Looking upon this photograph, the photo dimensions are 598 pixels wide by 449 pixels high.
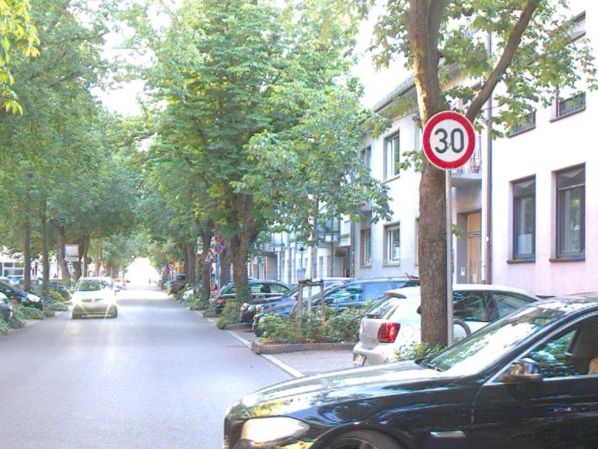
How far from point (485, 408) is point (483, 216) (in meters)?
25.3

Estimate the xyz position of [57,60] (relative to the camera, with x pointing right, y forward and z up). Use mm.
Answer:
(-6189, 30778, 4002)

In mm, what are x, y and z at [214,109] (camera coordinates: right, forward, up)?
(-2799, 39949, 3637)

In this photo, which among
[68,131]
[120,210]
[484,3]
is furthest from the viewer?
[120,210]

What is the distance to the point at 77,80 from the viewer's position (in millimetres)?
34700

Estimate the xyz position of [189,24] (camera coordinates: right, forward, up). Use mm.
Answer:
(-2858, 31206, 4948)

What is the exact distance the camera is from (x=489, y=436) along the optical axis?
705 cm

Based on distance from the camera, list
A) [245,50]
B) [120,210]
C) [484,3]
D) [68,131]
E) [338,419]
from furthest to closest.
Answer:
1. [120,210]
2. [68,131]
3. [245,50]
4. [484,3]
5. [338,419]

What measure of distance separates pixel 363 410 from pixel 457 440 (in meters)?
0.60

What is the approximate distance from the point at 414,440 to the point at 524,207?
23.7m

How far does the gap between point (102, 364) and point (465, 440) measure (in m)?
15.7

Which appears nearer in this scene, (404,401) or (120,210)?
(404,401)

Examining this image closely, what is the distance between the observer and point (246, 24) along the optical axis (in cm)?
3639

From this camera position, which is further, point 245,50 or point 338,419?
point 245,50

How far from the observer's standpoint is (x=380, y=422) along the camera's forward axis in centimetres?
709

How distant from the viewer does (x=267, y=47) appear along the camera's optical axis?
36642mm

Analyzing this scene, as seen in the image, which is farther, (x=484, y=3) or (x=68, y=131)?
(x=68, y=131)

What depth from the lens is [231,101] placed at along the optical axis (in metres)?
38.1

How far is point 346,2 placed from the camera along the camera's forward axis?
566 inches

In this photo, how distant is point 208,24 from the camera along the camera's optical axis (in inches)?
1472

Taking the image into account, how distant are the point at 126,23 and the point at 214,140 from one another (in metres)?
7.87

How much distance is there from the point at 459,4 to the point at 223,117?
76.0ft

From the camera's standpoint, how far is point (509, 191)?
30188 millimetres
